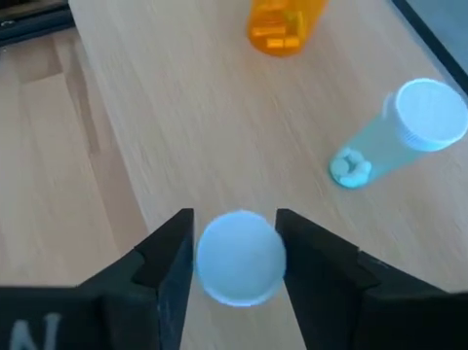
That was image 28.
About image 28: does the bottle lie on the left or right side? right
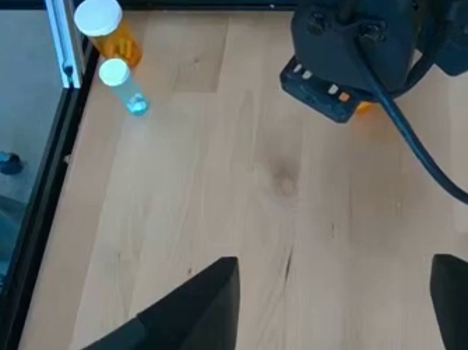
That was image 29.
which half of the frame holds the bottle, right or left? left
